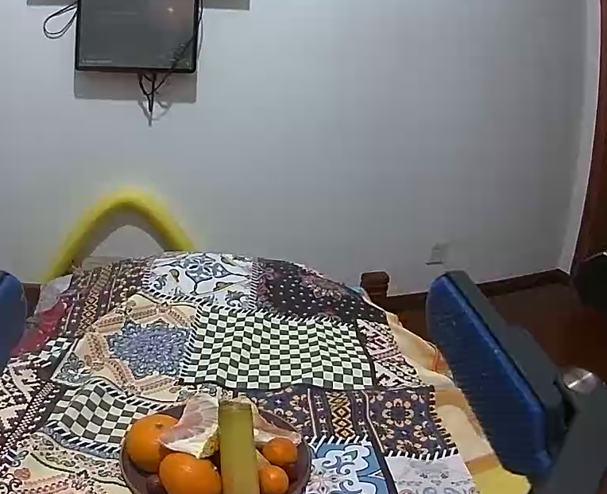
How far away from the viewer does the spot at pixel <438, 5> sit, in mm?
Depth: 1700 mm.
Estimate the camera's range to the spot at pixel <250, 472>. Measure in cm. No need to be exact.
It's roughly 42 cm from the lens.
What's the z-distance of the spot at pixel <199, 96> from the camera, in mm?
It's 1563 mm away.
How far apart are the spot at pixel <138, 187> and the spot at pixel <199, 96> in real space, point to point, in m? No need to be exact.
Straight line: 0.38 m.
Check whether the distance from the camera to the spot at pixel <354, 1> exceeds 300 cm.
no
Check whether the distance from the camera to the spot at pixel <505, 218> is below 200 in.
yes
